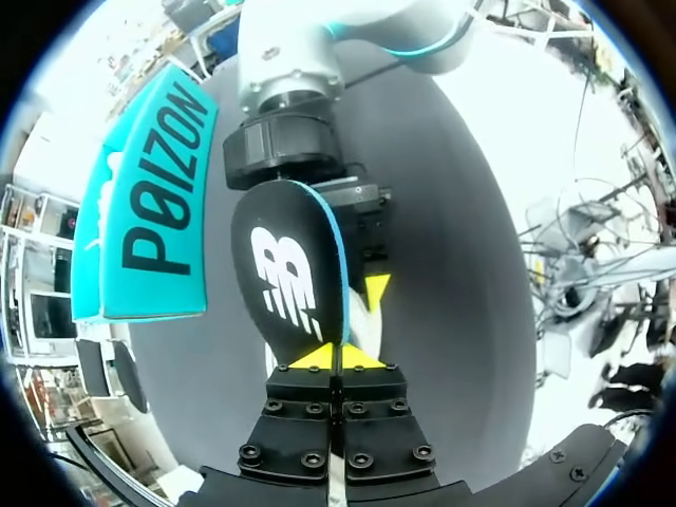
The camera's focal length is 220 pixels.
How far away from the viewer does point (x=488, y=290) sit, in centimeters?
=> 19.6 cm
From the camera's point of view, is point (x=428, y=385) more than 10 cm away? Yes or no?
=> Yes
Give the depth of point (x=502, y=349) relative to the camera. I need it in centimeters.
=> 18.2 cm
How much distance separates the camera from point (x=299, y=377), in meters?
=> 0.078 m
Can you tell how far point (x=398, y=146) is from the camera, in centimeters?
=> 23.7 cm
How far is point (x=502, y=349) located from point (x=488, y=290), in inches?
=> 2.8 in
